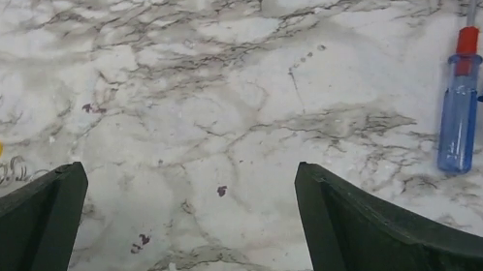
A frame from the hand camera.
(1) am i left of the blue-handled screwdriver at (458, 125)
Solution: Yes
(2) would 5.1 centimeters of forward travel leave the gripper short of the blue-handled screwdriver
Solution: Yes
